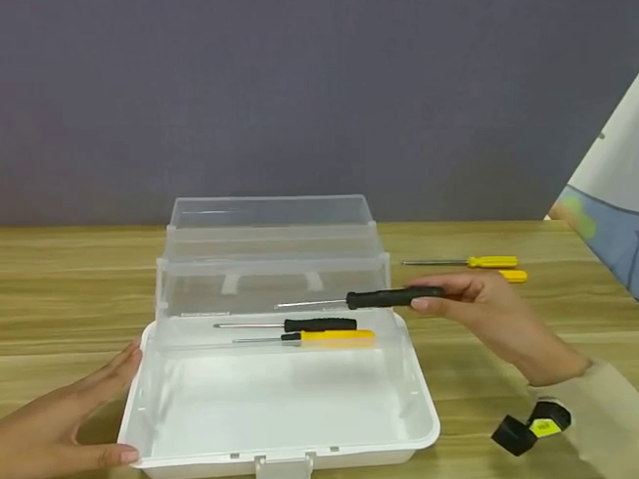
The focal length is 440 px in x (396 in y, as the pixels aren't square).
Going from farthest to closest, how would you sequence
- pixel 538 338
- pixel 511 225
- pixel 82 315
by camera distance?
pixel 511 225, pixel 82 315, pixel 538 338

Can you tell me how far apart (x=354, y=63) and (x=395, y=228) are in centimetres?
29.0

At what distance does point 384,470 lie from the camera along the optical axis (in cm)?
41.9

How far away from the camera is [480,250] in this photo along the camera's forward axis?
66.9cm

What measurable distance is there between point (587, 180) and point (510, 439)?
0.47 m

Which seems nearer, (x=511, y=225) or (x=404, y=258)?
(x=404, y=258)

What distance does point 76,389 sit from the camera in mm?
354

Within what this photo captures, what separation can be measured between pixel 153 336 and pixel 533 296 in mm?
484

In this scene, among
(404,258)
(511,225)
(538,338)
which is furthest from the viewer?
(511,225)

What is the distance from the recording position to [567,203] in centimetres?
71.3

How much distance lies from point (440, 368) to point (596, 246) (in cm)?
36.2

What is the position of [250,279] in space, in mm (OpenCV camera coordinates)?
(-91, 58, 579)

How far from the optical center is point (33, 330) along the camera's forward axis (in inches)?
19.62

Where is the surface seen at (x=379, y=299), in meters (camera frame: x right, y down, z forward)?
(0.054, 0.060, 0.402)

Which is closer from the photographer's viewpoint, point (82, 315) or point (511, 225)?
point (82, 315)

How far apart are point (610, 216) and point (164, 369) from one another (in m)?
0.65

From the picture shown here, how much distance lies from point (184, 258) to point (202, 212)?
0.209 feet

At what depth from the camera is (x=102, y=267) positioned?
0.59 m

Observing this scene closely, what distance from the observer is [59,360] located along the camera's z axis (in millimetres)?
477

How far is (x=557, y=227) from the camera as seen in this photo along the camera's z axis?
728 mm

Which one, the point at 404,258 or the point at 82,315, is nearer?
the point at 82,315

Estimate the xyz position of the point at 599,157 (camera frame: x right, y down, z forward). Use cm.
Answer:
(39.6, -13.0, 64.0)

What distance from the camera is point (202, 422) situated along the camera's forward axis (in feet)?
1.41
